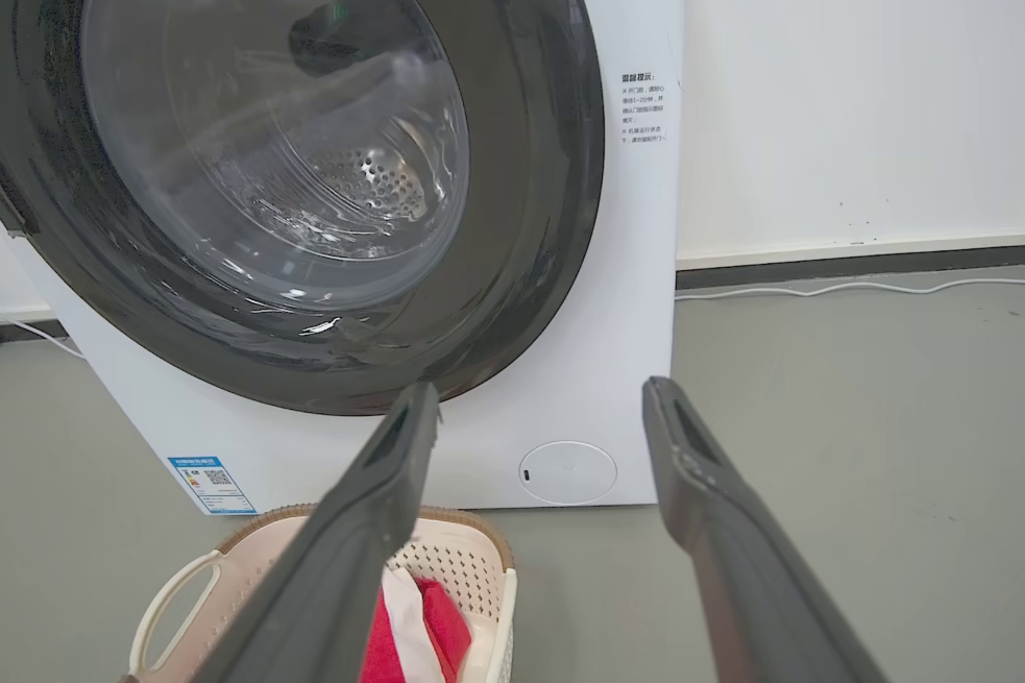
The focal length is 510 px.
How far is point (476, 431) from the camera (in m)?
0.518
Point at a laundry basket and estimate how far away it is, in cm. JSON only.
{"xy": [456, 554], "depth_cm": 49.4}
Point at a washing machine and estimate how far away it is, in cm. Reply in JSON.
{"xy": [321, 133], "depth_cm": 39.1}
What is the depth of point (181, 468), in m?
0.593
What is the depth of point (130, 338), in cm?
45.1
